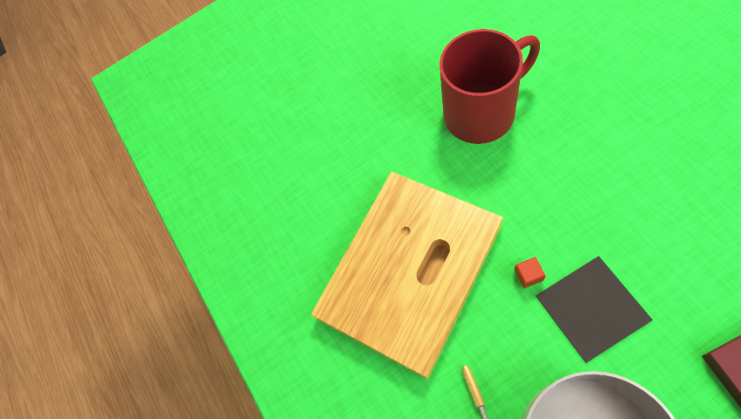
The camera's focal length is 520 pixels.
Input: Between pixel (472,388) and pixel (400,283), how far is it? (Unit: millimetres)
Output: About 113 mm
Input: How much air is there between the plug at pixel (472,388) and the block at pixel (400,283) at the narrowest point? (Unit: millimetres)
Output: About 23 mm
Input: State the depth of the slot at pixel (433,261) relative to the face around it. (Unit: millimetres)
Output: About 20 mm
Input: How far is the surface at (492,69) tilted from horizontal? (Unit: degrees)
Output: About 90 degrees
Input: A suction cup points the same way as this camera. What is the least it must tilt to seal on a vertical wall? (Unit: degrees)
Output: About 65 degrees
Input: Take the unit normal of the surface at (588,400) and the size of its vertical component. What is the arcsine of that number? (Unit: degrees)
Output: About 90 degrees
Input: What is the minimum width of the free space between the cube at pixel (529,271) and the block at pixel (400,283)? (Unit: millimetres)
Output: About 28 mm
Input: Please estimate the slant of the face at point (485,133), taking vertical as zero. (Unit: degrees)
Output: About 0 degrees
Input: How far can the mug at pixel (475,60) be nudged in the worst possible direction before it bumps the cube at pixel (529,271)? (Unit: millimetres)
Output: About 139 mm
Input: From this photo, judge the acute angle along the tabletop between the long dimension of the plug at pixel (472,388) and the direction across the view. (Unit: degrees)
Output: About 71 degrees
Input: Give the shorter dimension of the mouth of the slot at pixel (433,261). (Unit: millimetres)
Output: About 20 mm
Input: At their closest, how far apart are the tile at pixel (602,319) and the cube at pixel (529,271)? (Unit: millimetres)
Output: About 8 mm
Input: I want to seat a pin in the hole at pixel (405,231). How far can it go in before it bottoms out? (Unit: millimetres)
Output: About 4 mm
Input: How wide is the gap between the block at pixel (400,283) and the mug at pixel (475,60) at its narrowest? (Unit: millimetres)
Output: About 73 mm
